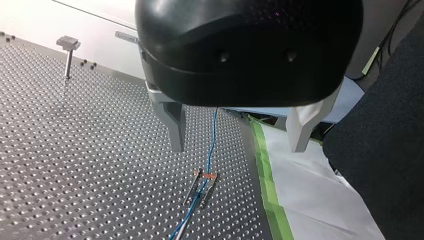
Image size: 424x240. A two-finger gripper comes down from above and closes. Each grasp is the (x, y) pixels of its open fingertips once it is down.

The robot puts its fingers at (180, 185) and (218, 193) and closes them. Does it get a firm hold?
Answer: Yes

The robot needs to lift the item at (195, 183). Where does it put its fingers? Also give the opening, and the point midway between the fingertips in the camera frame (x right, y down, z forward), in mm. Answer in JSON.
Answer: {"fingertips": [[192, 178], [214, 201]], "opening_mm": 47, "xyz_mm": [-17, 83, 417]}

